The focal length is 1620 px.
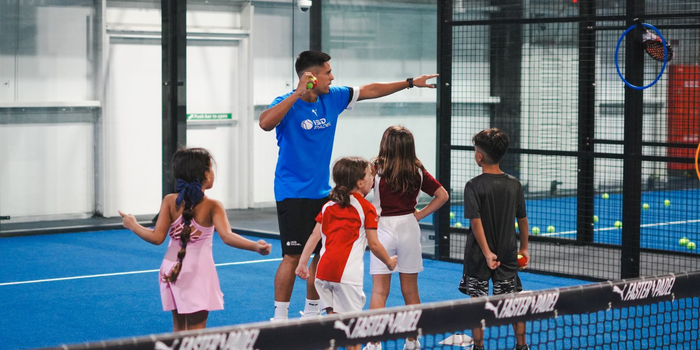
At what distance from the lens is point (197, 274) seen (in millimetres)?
7452

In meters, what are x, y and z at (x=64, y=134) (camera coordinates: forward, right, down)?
(19.44, -3.43, -0.49)

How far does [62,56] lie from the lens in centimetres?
1921

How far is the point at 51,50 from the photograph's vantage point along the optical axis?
62.4 ft

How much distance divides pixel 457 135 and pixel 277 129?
853 cm

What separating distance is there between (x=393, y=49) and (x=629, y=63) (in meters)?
4.44

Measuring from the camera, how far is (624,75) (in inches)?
511

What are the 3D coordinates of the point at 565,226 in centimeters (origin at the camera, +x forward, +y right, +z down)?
(1866, 248, 59)

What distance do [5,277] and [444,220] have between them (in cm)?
417

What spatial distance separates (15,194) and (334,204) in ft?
37.3

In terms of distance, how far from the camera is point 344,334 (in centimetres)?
452

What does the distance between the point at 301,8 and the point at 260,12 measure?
130 inches

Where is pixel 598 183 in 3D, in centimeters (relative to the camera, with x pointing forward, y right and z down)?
(2465, 377, 13)

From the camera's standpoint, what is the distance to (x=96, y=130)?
1998 cm

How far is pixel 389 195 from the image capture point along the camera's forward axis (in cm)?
920

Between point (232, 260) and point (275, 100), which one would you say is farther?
point (232, 260)

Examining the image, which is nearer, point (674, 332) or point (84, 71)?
point (674, 332)

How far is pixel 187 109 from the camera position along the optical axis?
20467 millimetres

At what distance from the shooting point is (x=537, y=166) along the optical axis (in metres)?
22.9

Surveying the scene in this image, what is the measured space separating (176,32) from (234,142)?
8.24 feet

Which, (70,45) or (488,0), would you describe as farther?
(70,45)

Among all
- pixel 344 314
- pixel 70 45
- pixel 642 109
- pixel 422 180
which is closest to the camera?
pixel 344 314

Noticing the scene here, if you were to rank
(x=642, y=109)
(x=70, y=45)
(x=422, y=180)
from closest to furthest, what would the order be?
(x=422, y=180) < (x=642, y=109) < (x=70, y=45)
